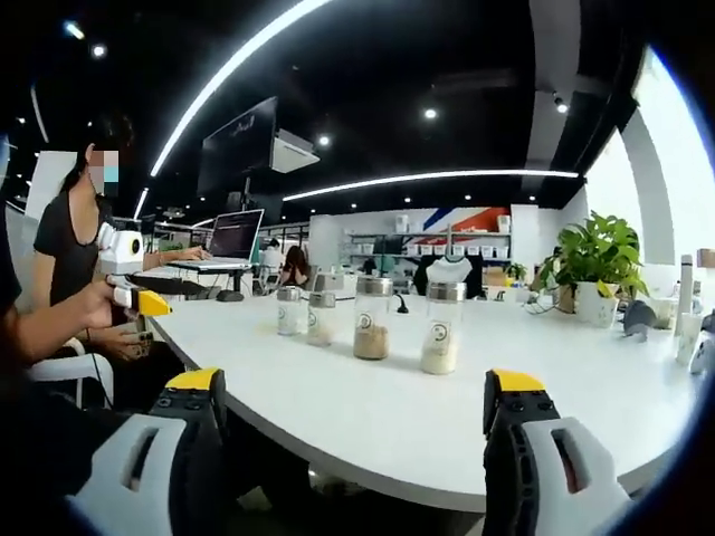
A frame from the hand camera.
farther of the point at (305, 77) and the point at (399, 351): The point at (305, 77)
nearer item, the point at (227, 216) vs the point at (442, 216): The point at (227, 216)
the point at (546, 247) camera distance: 12.2 feet
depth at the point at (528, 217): 13.1 feet
